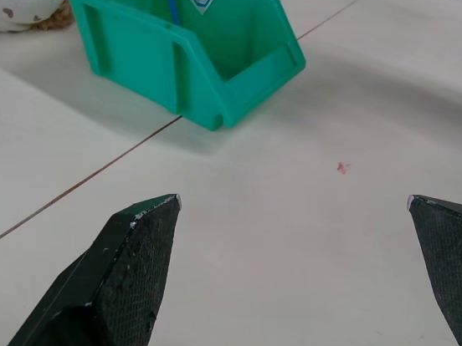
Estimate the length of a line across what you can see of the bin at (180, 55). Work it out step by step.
Real size ~ 17.9 cm
Opposite edges: (87, 55), (302, 55)
Apparent size = 302 - 87 = 215 px
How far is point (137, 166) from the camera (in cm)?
23.0
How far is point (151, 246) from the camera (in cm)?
7.8
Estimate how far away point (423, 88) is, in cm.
34.2
